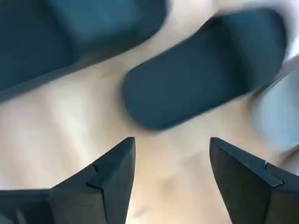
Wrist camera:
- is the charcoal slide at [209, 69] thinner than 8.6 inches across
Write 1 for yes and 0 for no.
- 1
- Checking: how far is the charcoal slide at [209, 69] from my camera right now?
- 242 millimeters
